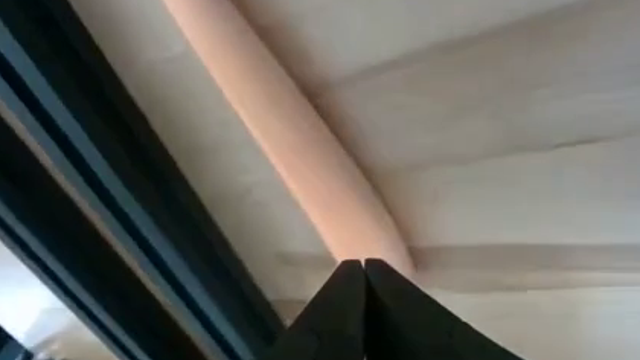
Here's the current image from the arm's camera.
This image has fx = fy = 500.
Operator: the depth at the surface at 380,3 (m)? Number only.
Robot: 0.105
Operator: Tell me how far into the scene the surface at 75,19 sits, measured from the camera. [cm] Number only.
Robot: 12.3
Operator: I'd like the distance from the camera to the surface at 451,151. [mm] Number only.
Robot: 122
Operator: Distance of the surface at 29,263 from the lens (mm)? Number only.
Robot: 169
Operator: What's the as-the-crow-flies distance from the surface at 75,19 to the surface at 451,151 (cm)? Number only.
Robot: 9.9
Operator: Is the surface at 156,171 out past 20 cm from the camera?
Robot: no
